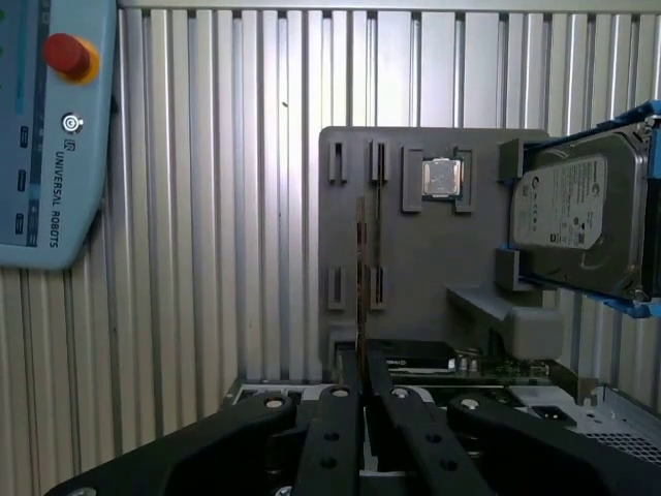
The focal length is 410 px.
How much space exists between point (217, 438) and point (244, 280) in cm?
28.2

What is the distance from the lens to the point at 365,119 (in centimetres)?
36.1

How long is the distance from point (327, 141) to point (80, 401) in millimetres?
334

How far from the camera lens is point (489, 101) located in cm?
36.1

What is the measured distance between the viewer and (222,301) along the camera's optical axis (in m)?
0.374

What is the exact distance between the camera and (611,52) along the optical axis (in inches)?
14.14

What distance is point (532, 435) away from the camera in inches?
3.89

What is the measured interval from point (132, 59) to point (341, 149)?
0.200 m

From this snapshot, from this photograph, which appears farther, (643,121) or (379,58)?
(379,58)

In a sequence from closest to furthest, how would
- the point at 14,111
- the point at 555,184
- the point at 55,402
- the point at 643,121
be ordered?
the point at 643,121 → the point at 555,184 → the point at 14,111 → the point at 55,402

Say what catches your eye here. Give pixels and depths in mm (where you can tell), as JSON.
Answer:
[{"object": "small square chip", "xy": [443, 178], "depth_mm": 349}, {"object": "grey holder tray", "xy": [413, 258], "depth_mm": 362}, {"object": "teach pendant", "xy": [52, 134], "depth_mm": 328}, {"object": "ram", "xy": [359, 269]}]

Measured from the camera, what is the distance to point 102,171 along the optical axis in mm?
337

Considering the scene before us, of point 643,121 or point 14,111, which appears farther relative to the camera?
point 14,111

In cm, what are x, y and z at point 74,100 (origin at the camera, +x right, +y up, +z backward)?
(-20.7, 12.3, -32.6)

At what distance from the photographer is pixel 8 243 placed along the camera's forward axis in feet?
1.107

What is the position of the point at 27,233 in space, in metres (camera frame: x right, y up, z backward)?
(-0.254, 0.017, -0.337)

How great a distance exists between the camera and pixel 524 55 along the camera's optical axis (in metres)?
0.359

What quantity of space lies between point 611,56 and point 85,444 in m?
0.602
